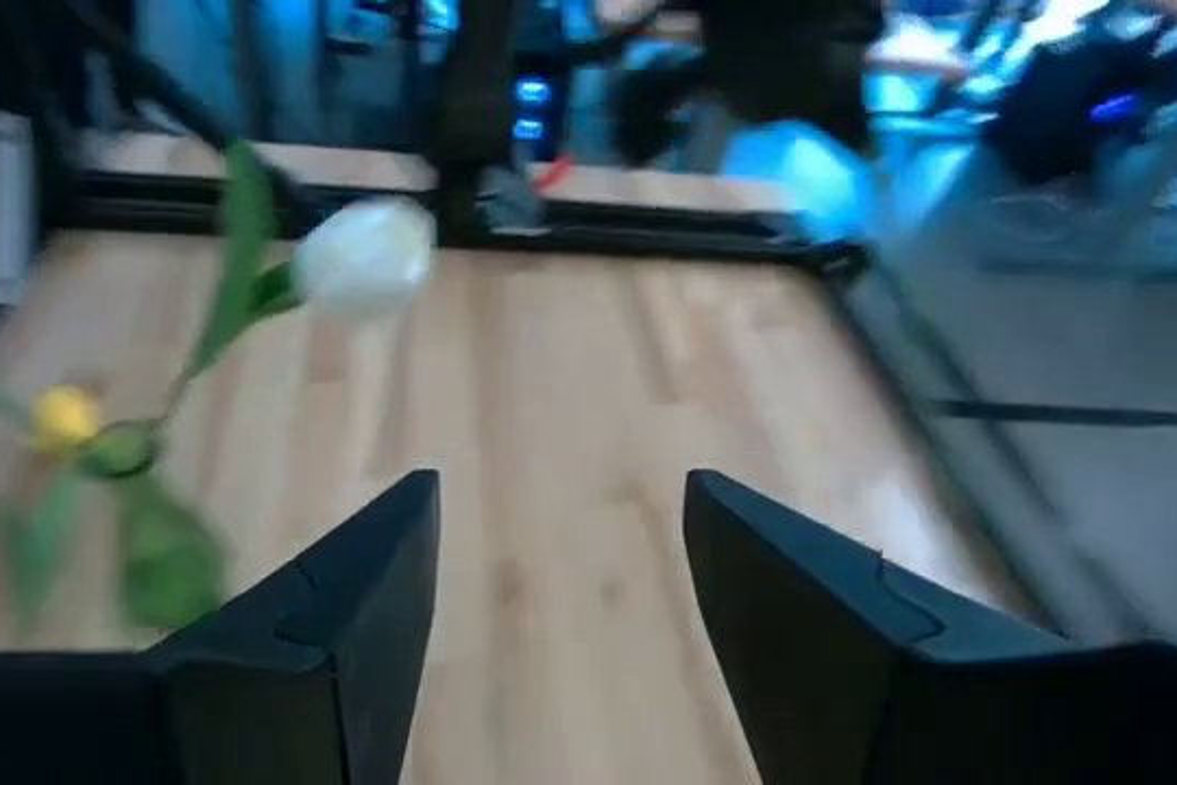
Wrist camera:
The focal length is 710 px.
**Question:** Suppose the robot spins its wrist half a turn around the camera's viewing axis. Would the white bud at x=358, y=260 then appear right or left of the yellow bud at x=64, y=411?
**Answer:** Left.

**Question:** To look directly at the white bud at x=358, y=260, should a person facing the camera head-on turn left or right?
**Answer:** Right.

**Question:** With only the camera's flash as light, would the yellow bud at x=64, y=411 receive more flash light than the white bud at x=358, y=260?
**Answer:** No.

